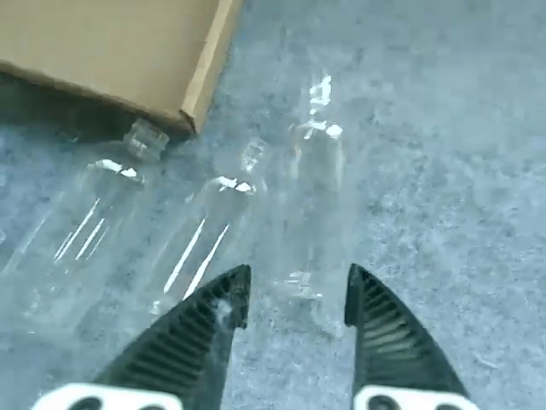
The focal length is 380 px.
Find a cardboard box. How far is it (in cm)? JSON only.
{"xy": [148, 55], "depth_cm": 20.7}
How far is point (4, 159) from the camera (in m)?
0.20
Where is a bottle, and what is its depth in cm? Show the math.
Location: (55, 273)
Edge pixels: (15, 325), (166, 136)
Size in pixels = √((166 − 15)² + (325 − 136)²) = 242 px
Actual size ≈ 12.7 cm
Depth = focal length × actual size / size in pixels = 380 × 12.7 / 242 = 19.9 cm
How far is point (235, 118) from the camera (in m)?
0.21
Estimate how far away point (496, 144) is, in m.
0.22
